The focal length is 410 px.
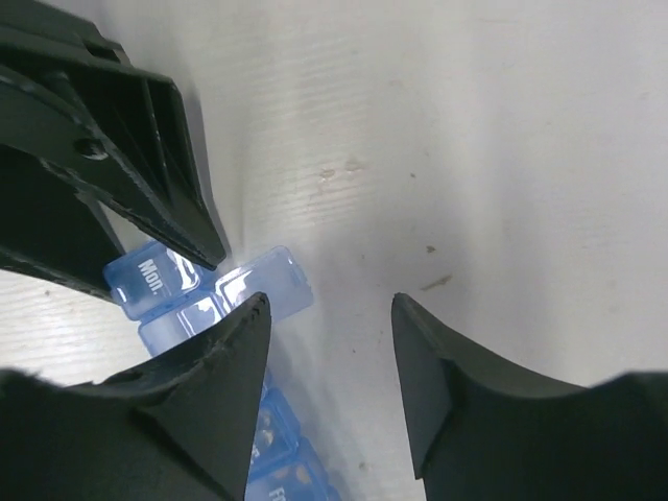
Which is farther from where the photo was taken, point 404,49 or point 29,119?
point 404,49

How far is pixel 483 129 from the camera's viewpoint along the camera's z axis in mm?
187

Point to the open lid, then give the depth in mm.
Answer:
(273, 278), 190 mm

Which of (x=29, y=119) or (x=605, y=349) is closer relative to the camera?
(x=29, y=119)

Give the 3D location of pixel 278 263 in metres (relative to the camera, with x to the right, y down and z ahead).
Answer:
(-0.027, 0.005, 0.190)

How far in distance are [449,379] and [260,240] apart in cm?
13.4

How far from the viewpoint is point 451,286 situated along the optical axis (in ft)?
0.63

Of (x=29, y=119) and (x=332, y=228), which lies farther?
(x=332, y=228)

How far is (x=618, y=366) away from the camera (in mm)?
191

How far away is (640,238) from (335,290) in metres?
0.14

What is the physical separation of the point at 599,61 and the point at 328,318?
172 millimetres

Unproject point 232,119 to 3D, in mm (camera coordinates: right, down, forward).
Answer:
(-49, -63, 192)

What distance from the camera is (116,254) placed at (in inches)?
7.50

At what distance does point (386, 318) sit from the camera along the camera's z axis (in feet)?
0.64

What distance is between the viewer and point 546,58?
18.3cm

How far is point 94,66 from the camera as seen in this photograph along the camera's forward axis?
0.12m

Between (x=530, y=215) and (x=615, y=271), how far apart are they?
0.157 ft

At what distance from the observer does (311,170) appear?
192 mm
